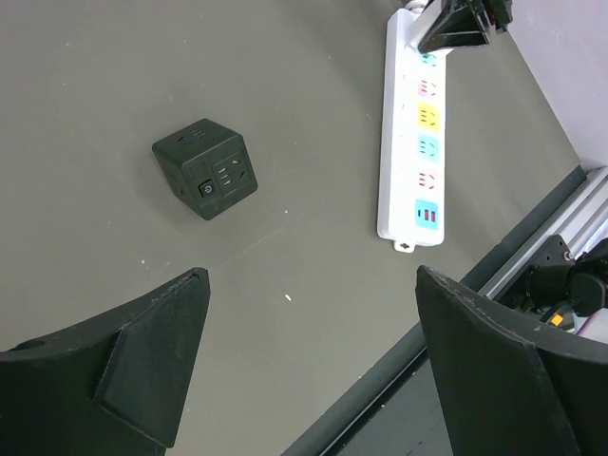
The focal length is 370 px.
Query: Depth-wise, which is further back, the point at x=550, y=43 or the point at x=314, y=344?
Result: The point at x=550, y=43.
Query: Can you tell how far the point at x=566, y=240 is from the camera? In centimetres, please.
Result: Around 57.2 centimetres.
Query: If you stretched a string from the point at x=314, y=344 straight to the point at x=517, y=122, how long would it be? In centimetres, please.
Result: Around 46.6 centimetres.
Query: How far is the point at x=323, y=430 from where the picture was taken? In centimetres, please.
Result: Around 37.6 centimetres.
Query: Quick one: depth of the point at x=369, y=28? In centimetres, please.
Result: Around 48.4 centimetres.
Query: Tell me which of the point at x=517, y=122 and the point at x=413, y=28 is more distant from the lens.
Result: The point at x=517, y=122.
